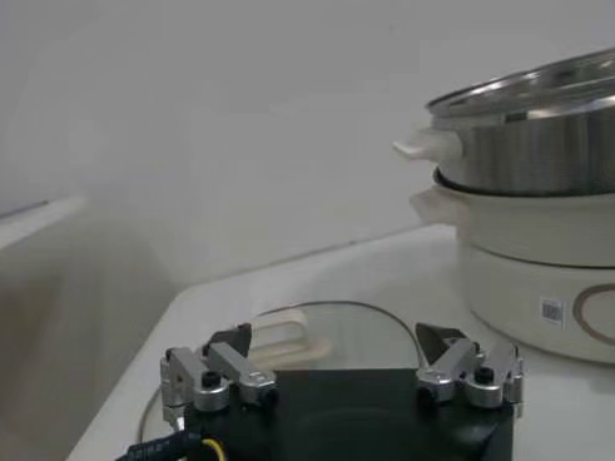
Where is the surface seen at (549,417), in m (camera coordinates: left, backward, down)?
(-0.172, -0.285, 0.133)

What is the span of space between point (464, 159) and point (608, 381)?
0.199 meters

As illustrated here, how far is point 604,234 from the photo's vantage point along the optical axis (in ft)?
0.894

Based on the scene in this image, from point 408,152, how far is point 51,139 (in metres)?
0.597

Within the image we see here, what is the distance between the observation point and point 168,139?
668mm

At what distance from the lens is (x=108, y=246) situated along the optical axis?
72.2 centimetres

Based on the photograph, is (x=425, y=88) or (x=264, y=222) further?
(x=264, y=222)

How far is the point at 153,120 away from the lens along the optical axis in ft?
2.163

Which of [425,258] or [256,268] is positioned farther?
[256,268]

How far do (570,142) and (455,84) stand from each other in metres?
0.425

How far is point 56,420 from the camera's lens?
826mm

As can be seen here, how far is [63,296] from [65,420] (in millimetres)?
278

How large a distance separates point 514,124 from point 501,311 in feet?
0.549

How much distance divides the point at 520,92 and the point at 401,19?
242mm

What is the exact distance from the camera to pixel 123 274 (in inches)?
29.03

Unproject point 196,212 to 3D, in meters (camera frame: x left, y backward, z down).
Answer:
(0.190, -0.705, -0.031)

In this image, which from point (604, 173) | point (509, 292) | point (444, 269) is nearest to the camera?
point (604, 173)

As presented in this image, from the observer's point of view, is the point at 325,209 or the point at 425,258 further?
the point at 325,209

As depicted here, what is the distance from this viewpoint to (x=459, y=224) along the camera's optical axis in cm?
36.0

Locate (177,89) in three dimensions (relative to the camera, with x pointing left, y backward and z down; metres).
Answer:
(0.203, -0.646, -0.220)

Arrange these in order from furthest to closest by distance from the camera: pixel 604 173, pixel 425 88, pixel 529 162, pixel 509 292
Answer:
pixel 425 88 → pixel 509 292 → pixel 529 162 → pixel 604 173

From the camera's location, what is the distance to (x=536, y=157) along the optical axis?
279 mm

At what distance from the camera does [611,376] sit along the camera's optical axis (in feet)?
0.991
